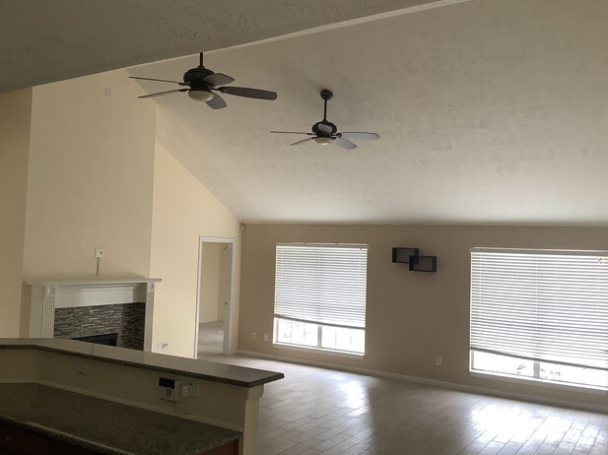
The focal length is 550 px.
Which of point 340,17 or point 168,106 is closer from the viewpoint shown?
point 340,17

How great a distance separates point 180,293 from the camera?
28.0 feet

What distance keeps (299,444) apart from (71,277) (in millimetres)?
3192

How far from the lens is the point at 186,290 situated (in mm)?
8664

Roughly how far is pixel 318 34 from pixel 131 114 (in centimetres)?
301

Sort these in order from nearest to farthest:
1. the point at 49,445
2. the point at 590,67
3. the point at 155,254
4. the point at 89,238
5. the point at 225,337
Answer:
the point at 49,445 → the point at 590,67 → the point at 89,238 → the point at 155,254 → the point at 225,337

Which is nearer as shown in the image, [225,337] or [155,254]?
[155,254]

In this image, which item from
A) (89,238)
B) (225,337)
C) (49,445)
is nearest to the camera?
(49,445)

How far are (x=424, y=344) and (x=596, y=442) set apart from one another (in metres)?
2.77

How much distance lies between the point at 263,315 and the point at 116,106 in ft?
14.6

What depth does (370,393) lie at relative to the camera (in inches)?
285

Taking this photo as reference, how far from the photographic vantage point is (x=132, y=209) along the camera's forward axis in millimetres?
7036

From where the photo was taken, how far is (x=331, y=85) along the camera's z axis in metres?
5.85

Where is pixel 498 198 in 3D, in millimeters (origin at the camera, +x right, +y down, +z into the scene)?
(2440, -366, 6859)

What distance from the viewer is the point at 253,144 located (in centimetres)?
746

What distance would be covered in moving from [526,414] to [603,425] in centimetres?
79

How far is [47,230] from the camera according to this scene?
6018 mm

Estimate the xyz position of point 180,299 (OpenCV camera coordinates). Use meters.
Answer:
(-1.93, 1.13, 8.56)

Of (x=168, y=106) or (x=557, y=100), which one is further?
(x=168, y=106)

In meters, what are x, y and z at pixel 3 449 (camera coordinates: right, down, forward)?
(-1.48, 1.10, 2.70)

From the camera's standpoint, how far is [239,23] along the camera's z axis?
208cm

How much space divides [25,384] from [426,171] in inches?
198

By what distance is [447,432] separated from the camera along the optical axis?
567 centimetres
